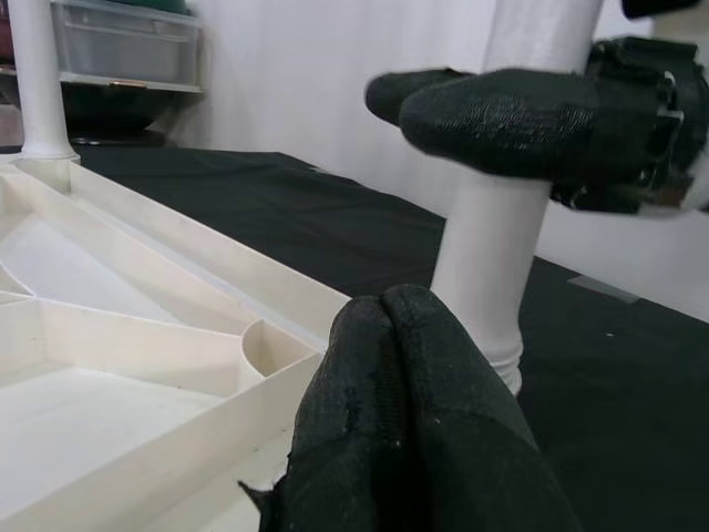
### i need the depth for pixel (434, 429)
5.8 centimetres.

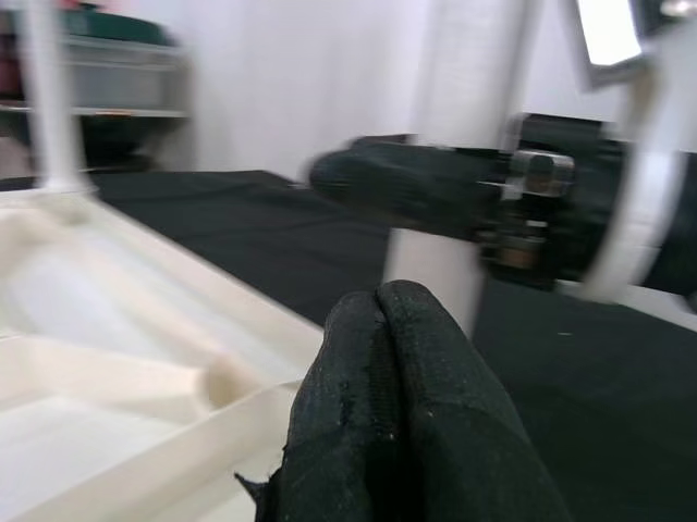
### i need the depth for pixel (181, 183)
83.2 centimetres.

